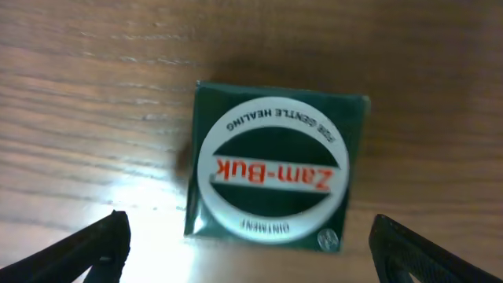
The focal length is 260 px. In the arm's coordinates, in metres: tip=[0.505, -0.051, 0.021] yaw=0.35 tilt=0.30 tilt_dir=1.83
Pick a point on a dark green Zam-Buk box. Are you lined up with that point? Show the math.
Dark green Zam-Buk box: at (271, 179)
Going straight down, the gripper lands at: (248, 231)
Error right in the image ≈ 0.008 m
Error up in the image ≈ 0.020 m
Image right, in the arm's axes = (cos(yaw), sin(yaw)) = (cos(0.35), sin(0.35)) = (0.939, 0.343)
Image up, in the arm's axes = (-sin(yaw), cos(yaw)) = (-0.343, 0.939)
Move = error right × image right + error up × image up = 0.008 × (0.939, 0.343) + 0.020 × (-0.343, 0.939) = (0.001, 0.022) m
New position = tip + move = (0.505, -0.051) + (0.001, 0.022) = (0.506, -0.029) m
Length of the move = √(0.001² + 0.022²) = 0.022 m
Lined up (within 0.02 m)? 0.022 ≥ 0.02, so no
